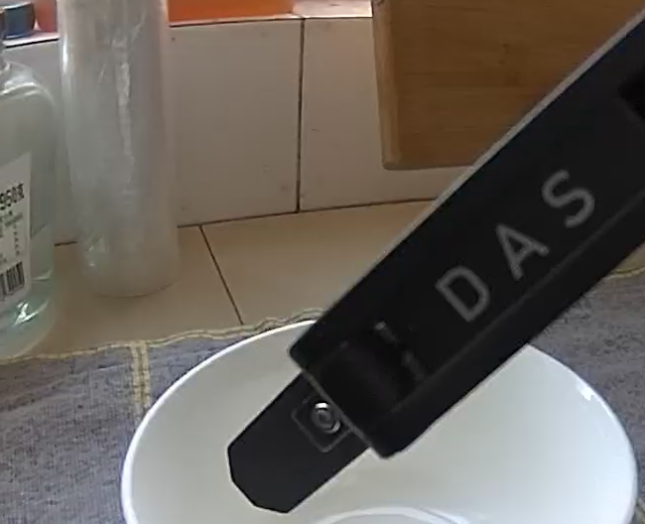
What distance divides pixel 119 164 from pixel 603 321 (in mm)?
218

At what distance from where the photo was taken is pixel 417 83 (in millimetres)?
310

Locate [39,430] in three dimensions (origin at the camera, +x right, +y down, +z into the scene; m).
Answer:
(-0.097, 0.054, 0.232)

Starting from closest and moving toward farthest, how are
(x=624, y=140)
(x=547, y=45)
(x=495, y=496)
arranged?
(x=624, y=140) < (x=495, y=496) < (x=547, y=45)

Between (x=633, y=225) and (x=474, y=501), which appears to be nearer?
(x=633, y=225)

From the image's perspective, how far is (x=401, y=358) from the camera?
3.33 inches

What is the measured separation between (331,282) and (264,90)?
11.1 centimetres

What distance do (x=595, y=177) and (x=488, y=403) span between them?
0.386 feet

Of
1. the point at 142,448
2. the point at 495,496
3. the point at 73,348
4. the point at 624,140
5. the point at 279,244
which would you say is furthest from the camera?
the point at 279,244

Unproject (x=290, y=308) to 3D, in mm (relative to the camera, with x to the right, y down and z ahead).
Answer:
(-14, 20, 316)

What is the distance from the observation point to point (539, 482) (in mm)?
163

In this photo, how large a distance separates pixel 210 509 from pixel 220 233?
0.782 feet

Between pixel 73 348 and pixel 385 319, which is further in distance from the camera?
pixel 73 348

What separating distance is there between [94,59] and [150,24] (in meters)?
0.027

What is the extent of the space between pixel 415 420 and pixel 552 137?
1.42 inches

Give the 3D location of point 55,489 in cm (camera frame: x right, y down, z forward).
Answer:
(-8.5, 6.8, 21.2)

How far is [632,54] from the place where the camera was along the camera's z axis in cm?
7.1

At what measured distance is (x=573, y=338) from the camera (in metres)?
0.293

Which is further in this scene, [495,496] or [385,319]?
[495,496]

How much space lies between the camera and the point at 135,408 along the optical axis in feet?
0.808

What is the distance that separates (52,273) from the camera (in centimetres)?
30.1

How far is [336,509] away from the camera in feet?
0.608

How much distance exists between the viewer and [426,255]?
0.080 meters
